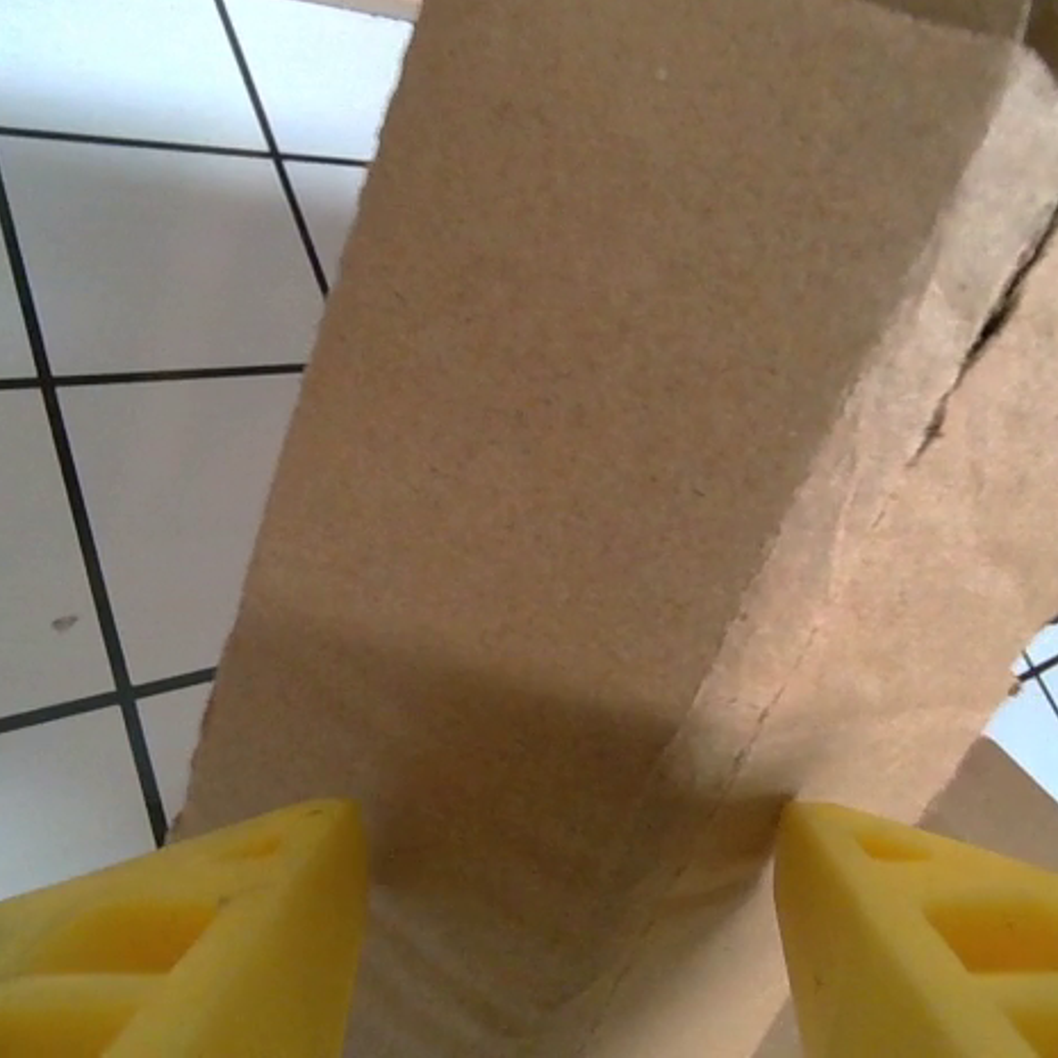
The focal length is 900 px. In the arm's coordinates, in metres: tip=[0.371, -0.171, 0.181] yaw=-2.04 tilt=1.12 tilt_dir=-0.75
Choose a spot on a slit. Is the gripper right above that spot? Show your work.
Slit: pixel (995, 333)
Going straight down, the gripper lands at: (571, 844)
Offset right in the picture ≈ 0.007 m
Offset up in the picture ≈ 0.027 m
Picture right, in the arm's axes = (cos(yaw), sin(yaw)) = (cos(-2.04), sin(-2.04)) = (-0.452, -0.892)
Picture up, in the arm's axes = (-sin(yaw), cos(yaw)) = (0.892, -0.452)
Move = offset right × picture right + offset up × picture up = 0.007 × (-0.452, -0.892) + 0.027 × (0.892, -0.452) = (0.021, -0.018) m
Goal = tip + move = (0.371, -0.171) + (0.021, -0.018) = (0.392, -0.189) m
Length of the move = √(0.021² + (-0.018)²) = 0.028 m
Lined up (within 0.02 m)? 0.028 ≥ 0.02, so no
